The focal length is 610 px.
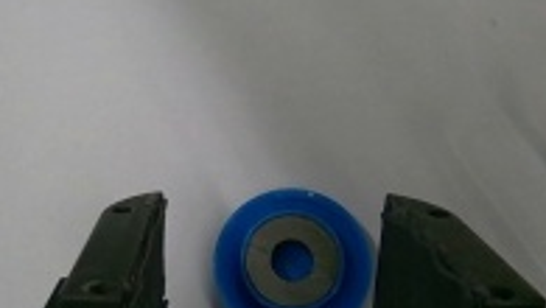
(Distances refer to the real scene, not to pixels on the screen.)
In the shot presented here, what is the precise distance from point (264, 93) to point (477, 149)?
0.152 feet

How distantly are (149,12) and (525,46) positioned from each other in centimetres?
8.5

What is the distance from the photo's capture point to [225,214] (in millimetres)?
126

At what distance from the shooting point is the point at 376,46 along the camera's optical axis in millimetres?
141

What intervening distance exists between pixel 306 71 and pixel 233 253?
0.046 m

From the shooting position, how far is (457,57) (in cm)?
14.1

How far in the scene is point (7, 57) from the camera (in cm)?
13.9

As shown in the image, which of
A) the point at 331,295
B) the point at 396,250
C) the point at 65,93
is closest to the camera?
the point at 396,250

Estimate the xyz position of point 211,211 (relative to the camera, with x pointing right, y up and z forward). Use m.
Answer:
(-0.013, -0.012, 0.126)

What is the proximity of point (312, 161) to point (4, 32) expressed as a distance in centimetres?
7.9

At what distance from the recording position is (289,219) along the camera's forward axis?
11.9 centimetres

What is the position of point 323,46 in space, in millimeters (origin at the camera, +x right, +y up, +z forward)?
(11, 24, 141)

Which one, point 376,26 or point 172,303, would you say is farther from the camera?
point 376,26

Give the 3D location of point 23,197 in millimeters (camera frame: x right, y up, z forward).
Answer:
(-54, -9, 126)

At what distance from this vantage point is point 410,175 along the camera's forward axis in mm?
130

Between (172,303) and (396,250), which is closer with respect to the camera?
(396,250)

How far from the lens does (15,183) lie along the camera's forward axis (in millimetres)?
127

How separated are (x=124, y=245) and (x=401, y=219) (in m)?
0.042

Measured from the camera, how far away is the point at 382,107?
136 millimetres

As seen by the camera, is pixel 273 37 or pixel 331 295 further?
pixel 273 37

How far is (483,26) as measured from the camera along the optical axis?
0.144m

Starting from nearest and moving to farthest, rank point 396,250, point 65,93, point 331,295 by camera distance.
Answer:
1. point 396,250
2. point 331,295
3. point 65,93

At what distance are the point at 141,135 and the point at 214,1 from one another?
0.038 meters
